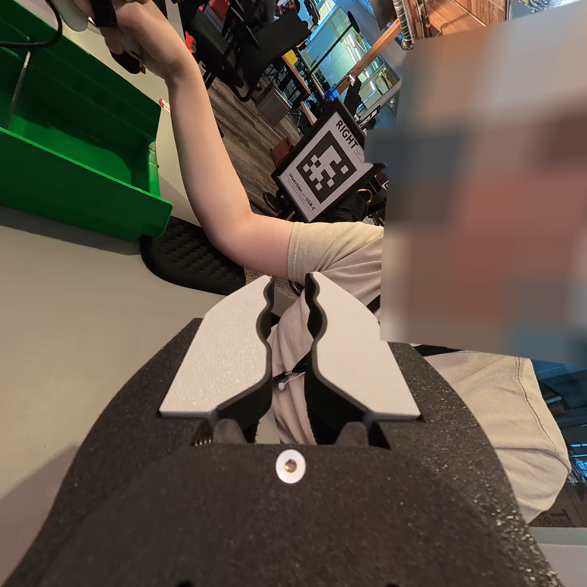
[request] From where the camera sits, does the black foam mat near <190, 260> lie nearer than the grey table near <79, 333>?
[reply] No
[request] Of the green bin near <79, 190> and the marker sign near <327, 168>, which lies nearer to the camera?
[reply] Closer: the green bin
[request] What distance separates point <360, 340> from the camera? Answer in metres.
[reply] It's about 0.085 m away.
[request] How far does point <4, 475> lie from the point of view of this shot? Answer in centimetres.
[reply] That's 18.0 cm.
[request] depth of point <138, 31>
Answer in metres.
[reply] 0.293 m or so.
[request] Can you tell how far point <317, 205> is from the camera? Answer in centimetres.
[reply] Point <317, 205> sits about 83.8 cm away.
